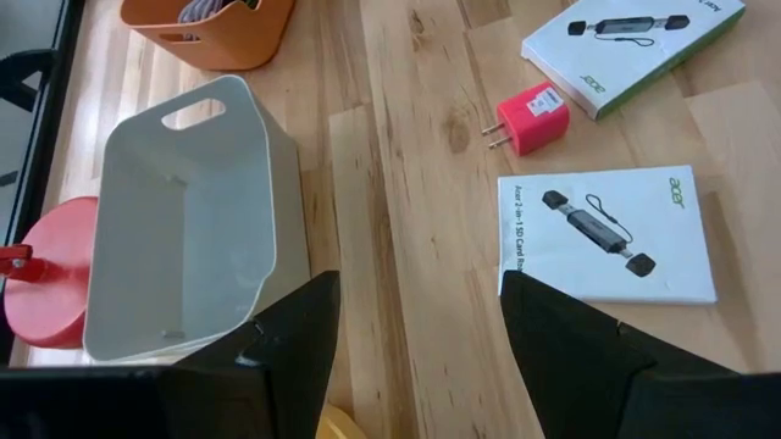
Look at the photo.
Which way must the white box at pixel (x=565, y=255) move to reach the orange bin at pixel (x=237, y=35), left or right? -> left
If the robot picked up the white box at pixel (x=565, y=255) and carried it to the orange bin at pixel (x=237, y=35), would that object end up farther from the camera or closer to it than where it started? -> farther
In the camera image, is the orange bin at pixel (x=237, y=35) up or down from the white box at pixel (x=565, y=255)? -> up
